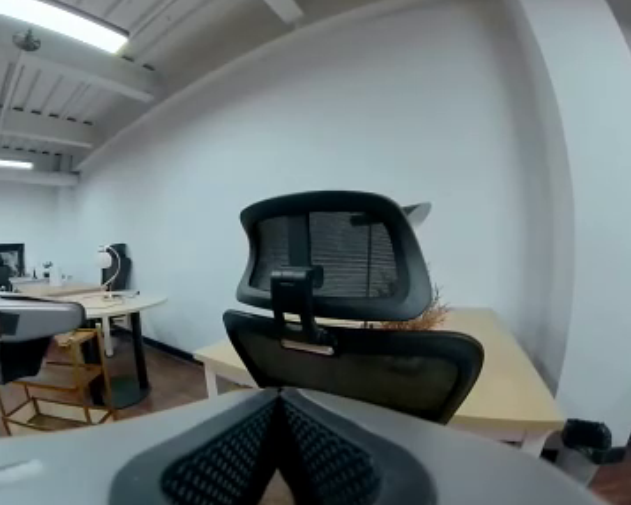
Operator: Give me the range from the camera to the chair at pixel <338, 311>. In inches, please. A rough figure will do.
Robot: 14 inches.
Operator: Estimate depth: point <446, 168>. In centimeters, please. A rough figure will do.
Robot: 134 centimeters.
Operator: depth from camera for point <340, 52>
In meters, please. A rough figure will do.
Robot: 1.50 meters.
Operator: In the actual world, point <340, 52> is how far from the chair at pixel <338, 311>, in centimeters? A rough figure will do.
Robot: 179 centimeters.
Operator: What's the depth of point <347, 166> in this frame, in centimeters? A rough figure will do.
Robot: 156 centimeters.
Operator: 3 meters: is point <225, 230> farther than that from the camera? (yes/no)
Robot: No.
